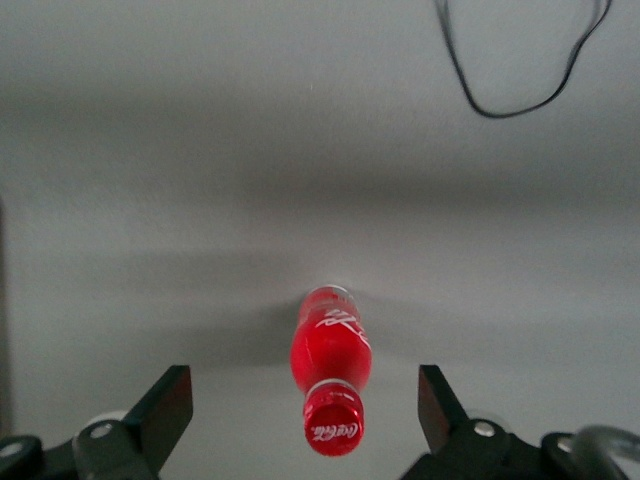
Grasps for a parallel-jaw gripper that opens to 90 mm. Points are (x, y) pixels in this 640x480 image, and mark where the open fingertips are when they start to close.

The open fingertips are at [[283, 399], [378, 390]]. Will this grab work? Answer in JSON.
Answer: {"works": true}

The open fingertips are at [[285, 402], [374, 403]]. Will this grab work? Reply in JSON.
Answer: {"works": true}

